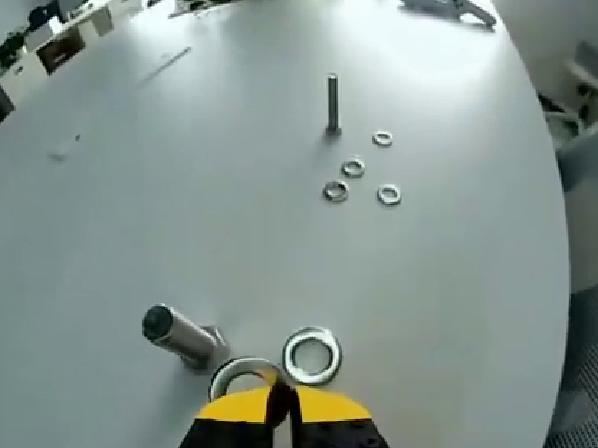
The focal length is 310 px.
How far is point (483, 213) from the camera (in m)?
0.205
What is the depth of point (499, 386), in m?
0.144
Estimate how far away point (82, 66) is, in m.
0.534
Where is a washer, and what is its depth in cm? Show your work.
Pixel: (304, 335)
Edge pixels: (282, 356), (341, 356)
Size in pixels = 341 - 282 = 59 px
True size ~ 3.5 cm
Depth = focal length * true size / size in pixels = 310 * 3.5 / 59 = 18.4 cm
